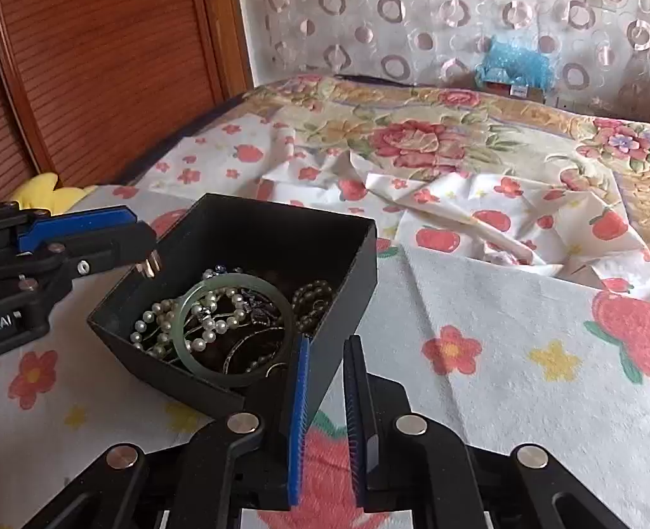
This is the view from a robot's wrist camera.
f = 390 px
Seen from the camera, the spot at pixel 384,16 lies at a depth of 165.8 cm.
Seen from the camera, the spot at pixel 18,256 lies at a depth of 10.7 cm.
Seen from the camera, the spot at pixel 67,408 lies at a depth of 20.9 cm.
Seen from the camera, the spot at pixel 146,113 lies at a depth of 99.9 cm.
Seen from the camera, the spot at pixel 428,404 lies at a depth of 19.6 cm.
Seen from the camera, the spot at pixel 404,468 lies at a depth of 7.4 cm.
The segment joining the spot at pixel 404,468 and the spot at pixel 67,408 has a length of 24.0 cm.
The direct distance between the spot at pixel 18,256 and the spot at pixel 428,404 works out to 20.2 cm.
